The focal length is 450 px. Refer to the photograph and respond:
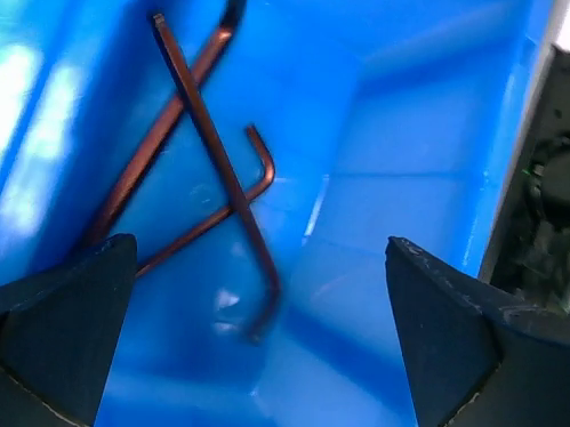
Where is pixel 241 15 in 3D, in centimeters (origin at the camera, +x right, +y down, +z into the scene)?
(-2.2, -10.2, 22.6)

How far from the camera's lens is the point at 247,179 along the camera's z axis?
239 millimetres

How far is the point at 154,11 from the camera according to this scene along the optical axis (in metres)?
0.208

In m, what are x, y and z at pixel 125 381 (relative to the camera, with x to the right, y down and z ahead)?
(-0.078, 0.082, 0.218)

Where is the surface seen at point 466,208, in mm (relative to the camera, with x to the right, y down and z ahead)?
(72, -2, 178)

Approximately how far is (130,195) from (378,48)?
15.6cm

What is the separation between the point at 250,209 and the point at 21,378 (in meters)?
0.162

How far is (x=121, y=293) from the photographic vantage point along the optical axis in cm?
13.8

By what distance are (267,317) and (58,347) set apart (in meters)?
0.160

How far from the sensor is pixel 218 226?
23.5 centimetres

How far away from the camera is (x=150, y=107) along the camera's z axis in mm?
211

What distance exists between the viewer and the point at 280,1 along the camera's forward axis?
230 mm

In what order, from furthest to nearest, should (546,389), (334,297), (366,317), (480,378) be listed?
(334,297)
(366,317)
(480,378)
(546,389)

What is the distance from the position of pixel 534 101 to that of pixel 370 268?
0.622 ft

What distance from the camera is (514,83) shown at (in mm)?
177

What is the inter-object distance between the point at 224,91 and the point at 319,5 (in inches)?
2.57

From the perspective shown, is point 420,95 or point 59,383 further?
point 420,95

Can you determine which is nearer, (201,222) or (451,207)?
(451,207)

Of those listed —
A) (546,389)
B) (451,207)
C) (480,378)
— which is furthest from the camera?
(451,207)

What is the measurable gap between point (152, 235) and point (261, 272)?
0.204 feet

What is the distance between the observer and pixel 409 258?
12.4cm

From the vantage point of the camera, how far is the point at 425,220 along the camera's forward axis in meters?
0.193

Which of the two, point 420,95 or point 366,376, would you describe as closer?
point 366,376
